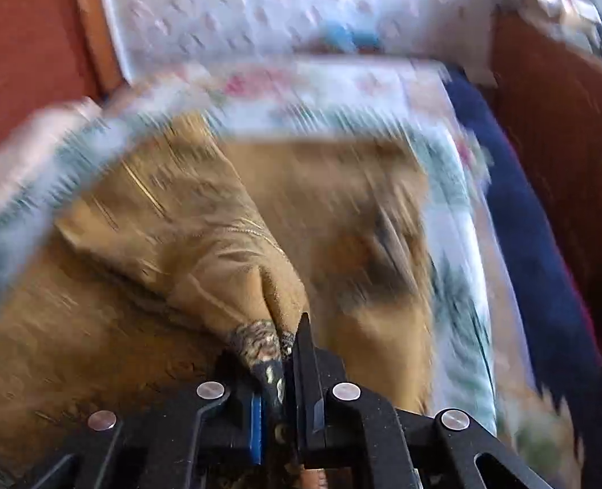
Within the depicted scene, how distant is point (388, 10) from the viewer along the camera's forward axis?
5.351 feet

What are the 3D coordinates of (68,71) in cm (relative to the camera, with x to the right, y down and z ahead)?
(-86.7, -65.0, 100.8)

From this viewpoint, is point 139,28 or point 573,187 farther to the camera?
point 139,28

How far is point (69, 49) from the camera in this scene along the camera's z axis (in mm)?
977

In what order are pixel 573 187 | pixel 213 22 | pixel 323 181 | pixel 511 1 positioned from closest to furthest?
pixel 323 181 → pixel 573 187 → pixel 511 1 → pixel 213 22

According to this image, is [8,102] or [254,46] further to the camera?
[254,46]

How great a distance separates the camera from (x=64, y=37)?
0.935 meters

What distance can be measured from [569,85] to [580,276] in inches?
29.82

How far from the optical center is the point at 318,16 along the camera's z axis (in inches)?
67.78

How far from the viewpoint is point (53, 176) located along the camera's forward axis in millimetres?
340

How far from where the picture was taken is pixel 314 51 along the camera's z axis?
1879 mm

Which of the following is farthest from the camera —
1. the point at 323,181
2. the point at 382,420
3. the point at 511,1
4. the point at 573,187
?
the point at 511,1

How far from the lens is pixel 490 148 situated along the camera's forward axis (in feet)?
2.820

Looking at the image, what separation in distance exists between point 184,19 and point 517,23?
1.941 m

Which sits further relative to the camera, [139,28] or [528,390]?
[139,28]

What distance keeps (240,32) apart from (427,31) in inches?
43.41

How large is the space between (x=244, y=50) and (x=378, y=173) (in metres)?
2.020

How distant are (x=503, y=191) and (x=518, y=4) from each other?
143.9 cm

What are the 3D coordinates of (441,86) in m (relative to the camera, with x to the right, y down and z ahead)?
(0.542, -0.591, 1.176)

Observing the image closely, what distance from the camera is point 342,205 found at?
0.869 feet

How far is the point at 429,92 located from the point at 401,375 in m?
1.221

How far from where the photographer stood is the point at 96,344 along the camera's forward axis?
0.172 meters

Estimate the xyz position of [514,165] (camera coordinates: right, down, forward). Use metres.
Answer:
(0.566, -0.202, 0.796)
